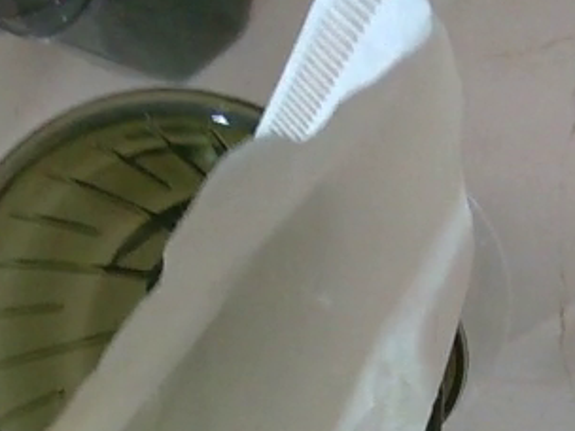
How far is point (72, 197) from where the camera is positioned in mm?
157

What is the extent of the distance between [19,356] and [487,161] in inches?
7.89

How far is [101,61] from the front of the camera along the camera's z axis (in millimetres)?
359

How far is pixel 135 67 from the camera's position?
330 mm

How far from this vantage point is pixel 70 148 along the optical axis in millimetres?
147

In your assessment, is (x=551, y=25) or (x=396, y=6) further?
(x=551, y=25)

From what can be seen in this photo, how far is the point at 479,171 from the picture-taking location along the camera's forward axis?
0.30 metres

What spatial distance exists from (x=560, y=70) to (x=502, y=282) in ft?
0.28

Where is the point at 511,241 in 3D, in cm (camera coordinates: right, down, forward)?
(8.9, 1.0, 29.3)

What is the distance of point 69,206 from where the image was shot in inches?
6.25

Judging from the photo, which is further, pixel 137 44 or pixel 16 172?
pixel 137 44

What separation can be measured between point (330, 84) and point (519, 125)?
0.687 feet

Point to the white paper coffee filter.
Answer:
(286,365)

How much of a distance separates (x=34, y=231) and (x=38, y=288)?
0.01m

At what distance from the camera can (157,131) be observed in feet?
0.47

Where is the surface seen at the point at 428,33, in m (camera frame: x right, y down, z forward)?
(0.017, -0.022, 0.092)

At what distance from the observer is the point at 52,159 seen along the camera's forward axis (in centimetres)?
14.9

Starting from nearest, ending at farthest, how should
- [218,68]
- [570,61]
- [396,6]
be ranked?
[396,6] < [570,61] < [218,68]
